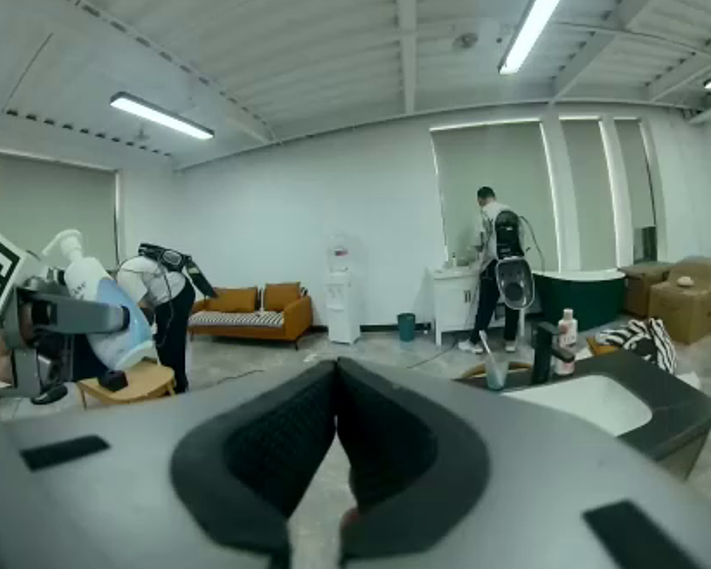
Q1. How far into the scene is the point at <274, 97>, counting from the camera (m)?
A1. ~2.23 m

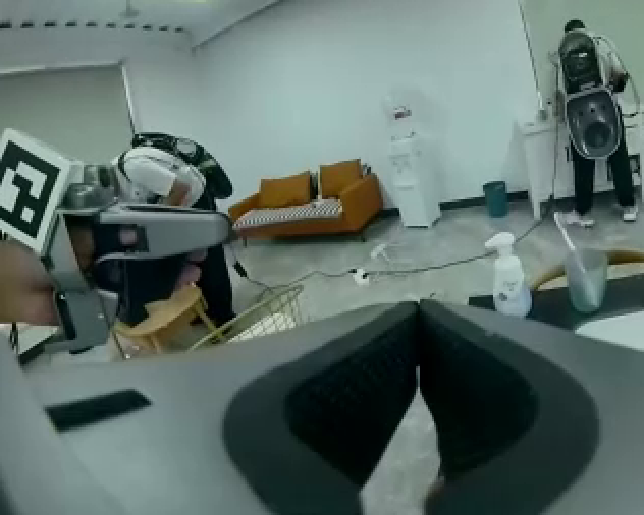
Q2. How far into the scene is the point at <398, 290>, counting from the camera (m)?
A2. ~2.07 m

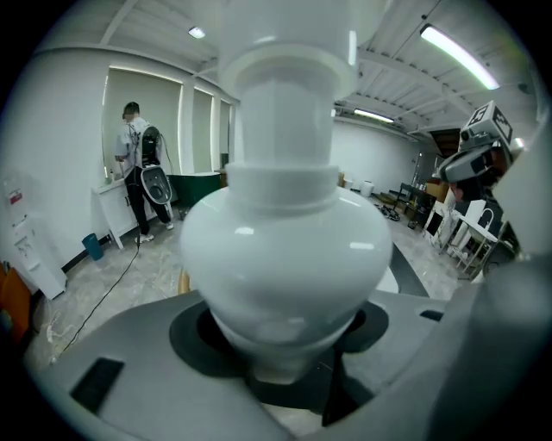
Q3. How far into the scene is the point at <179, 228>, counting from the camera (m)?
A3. ~1.56 m

